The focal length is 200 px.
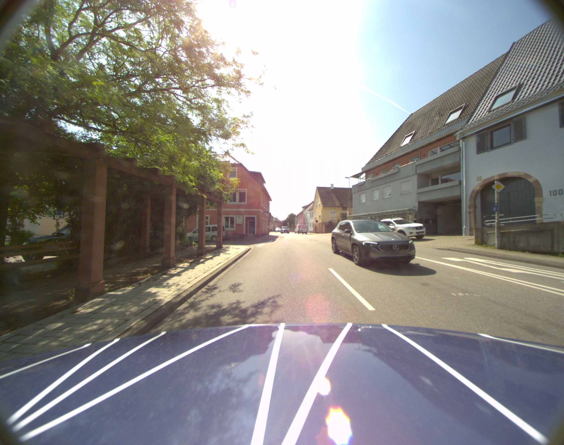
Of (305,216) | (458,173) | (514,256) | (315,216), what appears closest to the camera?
(514,256)

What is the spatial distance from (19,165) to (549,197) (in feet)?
70.5

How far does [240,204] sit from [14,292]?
59.2ft

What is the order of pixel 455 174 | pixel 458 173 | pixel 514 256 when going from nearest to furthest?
1. pixel 514 256
2. pixel 458 173
3. pixel 455 174

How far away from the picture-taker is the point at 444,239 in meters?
14.9

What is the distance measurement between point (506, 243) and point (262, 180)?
2457 cm

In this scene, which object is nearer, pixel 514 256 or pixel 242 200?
pixel 514 256

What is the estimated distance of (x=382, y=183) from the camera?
22.8 meters

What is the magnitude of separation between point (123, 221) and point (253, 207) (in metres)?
14.4

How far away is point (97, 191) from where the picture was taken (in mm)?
5556

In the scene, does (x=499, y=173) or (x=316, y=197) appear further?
(x=316, y=197)

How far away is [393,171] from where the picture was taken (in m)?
21.1

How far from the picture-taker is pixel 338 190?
43911 mm

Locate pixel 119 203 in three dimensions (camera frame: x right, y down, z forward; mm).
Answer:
(-6170, -811, 7474)

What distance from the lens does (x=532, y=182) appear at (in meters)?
11.3

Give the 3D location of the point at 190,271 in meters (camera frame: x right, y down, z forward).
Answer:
(-3.01, 1.53, 6.42)

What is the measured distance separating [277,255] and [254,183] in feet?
46.5

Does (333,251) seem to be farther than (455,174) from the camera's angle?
No

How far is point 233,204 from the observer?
2203 cm

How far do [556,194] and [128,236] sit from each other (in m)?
21.0

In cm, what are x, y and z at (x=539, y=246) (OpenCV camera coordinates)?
(1082, 92, 837)

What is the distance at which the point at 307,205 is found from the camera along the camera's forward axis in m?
62.3

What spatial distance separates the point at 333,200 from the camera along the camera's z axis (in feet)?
133
